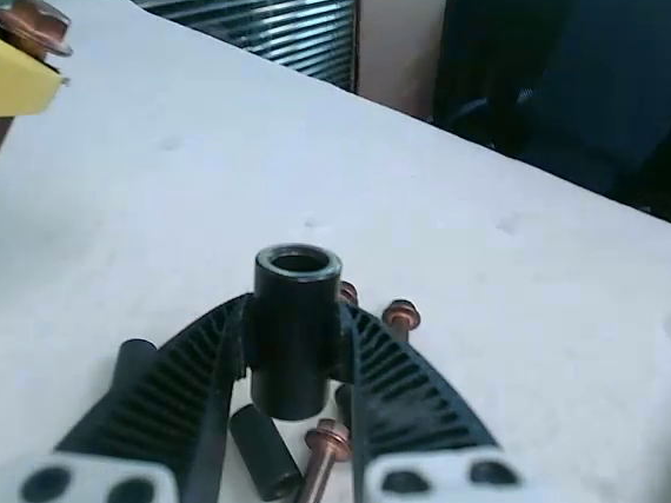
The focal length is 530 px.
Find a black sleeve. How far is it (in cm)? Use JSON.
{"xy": [296, 357], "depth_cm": 12.2}
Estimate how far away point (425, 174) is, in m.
0.405
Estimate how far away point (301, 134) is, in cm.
43.0
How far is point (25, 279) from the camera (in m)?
0.275
